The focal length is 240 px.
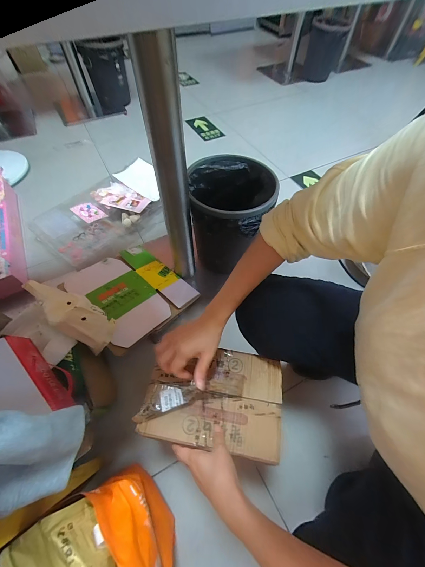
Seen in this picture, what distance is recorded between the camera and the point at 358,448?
591 mm

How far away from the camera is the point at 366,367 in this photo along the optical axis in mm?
331

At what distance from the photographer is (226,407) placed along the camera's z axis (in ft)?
1.45

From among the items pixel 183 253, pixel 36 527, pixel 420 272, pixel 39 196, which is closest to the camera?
pixel 420 272

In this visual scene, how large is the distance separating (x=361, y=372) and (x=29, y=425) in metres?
0.42

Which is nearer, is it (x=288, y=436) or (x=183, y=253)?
(x=288, y=436)

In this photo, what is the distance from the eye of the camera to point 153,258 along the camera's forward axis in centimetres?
93.6

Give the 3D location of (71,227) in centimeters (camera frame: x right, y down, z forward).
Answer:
(-59.2, -23.5, 99.6)

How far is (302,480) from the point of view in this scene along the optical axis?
1.866 ft

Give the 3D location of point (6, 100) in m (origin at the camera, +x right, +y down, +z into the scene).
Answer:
(-1.538, -1.365, 1.772)

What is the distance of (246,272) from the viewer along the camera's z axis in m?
0.40

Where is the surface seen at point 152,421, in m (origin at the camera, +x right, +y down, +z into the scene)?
(-0.109, 0.250, 0.431)

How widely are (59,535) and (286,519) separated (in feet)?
1.48

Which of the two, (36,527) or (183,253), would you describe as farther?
(183,253)

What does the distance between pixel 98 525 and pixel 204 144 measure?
1735mm

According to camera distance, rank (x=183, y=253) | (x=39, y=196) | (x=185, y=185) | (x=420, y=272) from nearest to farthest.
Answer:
(x=420, y=272)
(x=185, y=185)
(x=183, y=253)
(x=39, y=196)

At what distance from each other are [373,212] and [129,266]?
76.5 centimetres

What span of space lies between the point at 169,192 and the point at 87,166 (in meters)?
1.33

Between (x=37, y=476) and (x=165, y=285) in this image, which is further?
(x=165, y=285)

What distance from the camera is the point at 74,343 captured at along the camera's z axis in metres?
0.57

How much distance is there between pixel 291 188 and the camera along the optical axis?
122.3 centimetres

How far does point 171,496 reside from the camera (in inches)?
21.90

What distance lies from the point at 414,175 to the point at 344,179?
0.09 m
